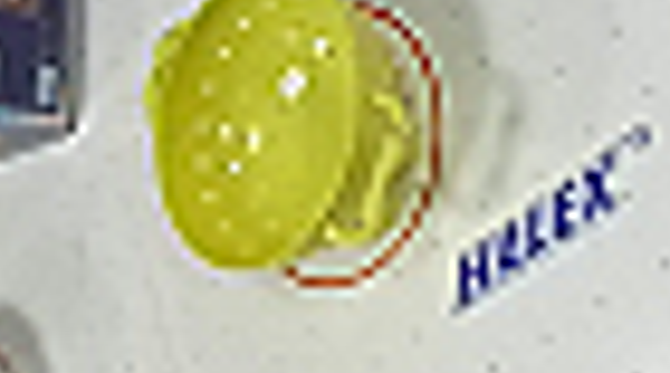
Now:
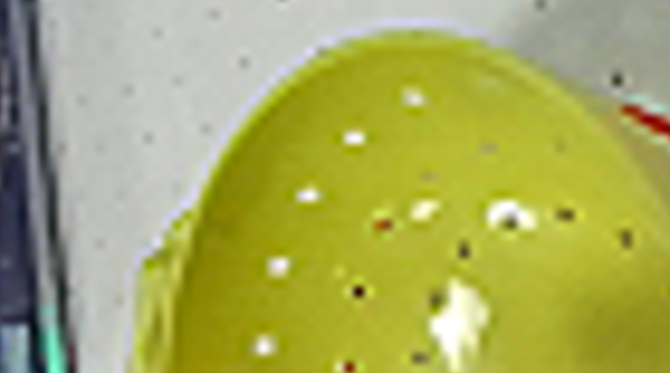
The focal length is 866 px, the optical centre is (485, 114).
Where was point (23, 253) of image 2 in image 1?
[59, 22]
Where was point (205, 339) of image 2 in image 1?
[184, 76]
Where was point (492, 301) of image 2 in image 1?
[316, 87]
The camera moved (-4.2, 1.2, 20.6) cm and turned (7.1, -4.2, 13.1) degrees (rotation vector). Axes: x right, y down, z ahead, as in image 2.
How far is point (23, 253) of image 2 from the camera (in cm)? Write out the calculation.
Same point in image 1: (59, 22)
Lens distortion: small
With the camera's turn undone = (59, 22) rotated by (-7.1, 4.2, -13.1) degrees = (137, 219)
Parallax in x = 137 - 23 = 114 px
Pixels from centre = 137 - 485 = -348 px
Depth = (focal length * move right - pixels from centre * move ahead) / parallax = (866 * (-4.2) - (-348) * 20.6) / 114 = (-3637.2 - (-7168.8)) / 114 = 3531.6 / 114 = 31.0 cm
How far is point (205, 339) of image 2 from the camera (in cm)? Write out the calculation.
Same point in image 1: (184, 76)
Lens distortion: small
With the camera's turn undone = (184, 76) rotated by (-7.1, 4.2, -13.1) degrees = (263, 243)
Parallax in y = 243 - 339 = -96 px
Pixels from centre = 243 - 114 = 129 px
Depth = (focal length * move down - pixels from centre * move ahead) / parallax = (866 * 1.2 - 129 * 20.6) / (-96) = (1039.2 - 2657.4) / (-96) = -1618.2 / (-96) = 16.9 cm
